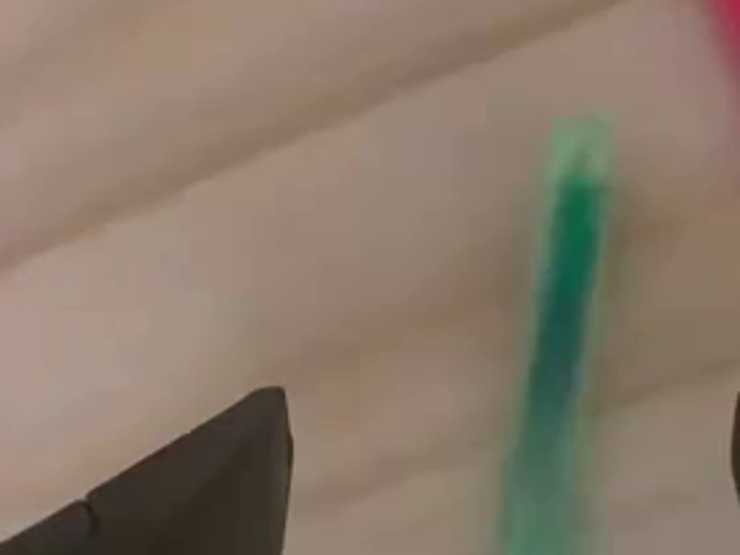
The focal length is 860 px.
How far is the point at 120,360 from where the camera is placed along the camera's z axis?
0.468 feet

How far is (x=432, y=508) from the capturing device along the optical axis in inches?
5.40

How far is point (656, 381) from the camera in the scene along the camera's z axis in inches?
4.99

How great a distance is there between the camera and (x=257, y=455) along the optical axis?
0.288ft

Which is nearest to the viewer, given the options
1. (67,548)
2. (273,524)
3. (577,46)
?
(67,548)

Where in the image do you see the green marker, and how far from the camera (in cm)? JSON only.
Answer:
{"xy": [556, 395], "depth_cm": 12.6}

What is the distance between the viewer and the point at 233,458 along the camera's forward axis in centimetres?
8.3

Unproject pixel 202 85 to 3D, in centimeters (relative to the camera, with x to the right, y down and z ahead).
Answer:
(-2.5, -2.9, 13.2)

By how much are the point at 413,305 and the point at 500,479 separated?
0.031 metres

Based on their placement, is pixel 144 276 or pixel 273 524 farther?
pixel 144 276

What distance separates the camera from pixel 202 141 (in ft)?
0.438

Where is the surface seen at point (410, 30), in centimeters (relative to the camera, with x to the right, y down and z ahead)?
(0.6, -3.6, 12.5)

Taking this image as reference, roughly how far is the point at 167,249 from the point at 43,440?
0.040m

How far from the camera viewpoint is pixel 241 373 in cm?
13.9

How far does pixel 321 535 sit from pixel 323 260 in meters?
0.046

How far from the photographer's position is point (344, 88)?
12.8 centimetres

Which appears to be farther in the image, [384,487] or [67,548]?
[384,487]
